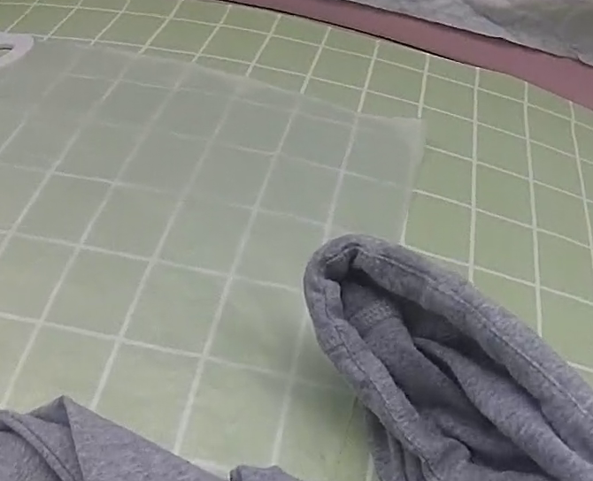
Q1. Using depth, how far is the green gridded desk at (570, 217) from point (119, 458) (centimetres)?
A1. Just about 30.7cm.

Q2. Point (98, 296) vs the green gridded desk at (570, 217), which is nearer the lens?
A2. The closer one is point (98, 296).

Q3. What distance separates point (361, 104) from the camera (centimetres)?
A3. It's 42.9cm away.

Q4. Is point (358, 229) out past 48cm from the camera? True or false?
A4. false

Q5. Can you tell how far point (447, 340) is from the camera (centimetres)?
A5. It's about 22.9cm away.

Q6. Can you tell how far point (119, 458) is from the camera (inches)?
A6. Close to 7.9in.

